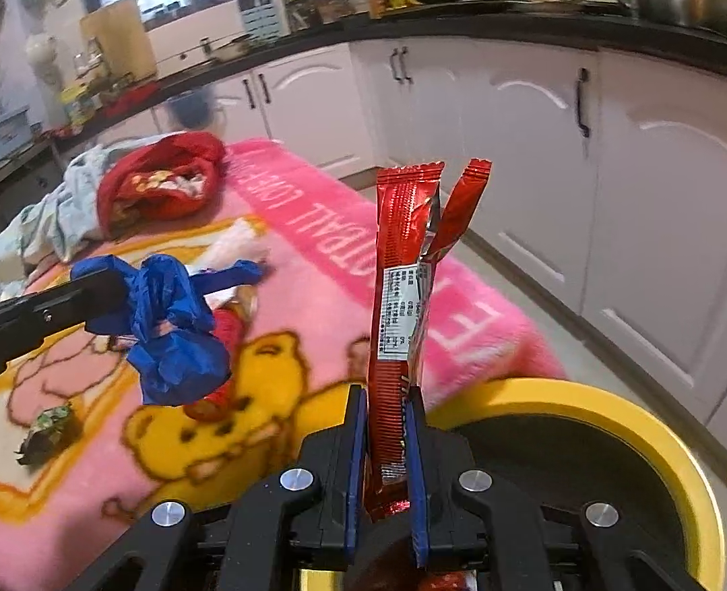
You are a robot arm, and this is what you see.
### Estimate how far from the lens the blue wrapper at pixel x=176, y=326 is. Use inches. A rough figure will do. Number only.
7

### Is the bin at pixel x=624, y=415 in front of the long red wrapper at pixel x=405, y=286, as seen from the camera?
no

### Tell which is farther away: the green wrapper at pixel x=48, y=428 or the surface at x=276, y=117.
surface at x=276, y=117

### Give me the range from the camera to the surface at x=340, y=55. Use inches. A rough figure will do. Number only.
58

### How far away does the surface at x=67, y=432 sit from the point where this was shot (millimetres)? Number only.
277

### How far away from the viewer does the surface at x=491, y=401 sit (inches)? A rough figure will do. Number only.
11

